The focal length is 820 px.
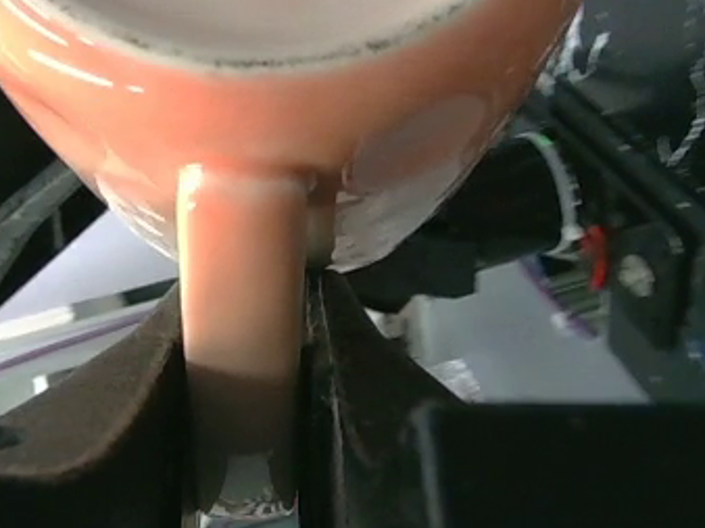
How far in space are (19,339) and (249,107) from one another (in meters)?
0.767

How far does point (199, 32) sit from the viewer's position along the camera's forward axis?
0.079 meters

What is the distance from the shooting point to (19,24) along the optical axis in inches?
3.18

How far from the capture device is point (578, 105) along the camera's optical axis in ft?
1.324

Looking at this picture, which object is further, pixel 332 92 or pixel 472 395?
pixel 472 395

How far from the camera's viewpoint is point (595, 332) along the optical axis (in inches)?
18.21

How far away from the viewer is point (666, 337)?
0.381 metres

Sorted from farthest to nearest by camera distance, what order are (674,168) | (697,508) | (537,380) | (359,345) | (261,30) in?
(537,380), (674,168), (359,345), (261,30), (697,508)

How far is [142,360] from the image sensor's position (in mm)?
96

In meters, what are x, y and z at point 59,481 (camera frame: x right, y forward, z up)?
(-0.015, 0.043, -0.011)

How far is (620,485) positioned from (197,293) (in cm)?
6.9

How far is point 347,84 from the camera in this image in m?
0.081

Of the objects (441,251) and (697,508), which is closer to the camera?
(697,508)

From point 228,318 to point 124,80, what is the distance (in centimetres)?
3.1

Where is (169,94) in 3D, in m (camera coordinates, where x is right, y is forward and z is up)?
(-0.018, 0.081, 0.017)

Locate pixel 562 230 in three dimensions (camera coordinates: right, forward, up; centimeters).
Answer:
(10.4, 41.7, 1.7)

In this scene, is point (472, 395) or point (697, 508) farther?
point (472, 395)

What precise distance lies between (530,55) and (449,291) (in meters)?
0.317

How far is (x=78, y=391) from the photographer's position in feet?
0.284

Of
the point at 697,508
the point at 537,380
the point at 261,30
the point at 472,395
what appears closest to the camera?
the point at 697,508

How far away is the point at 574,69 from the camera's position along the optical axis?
0.397 m

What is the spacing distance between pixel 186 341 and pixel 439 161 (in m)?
0.037

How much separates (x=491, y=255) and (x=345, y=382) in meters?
0.331
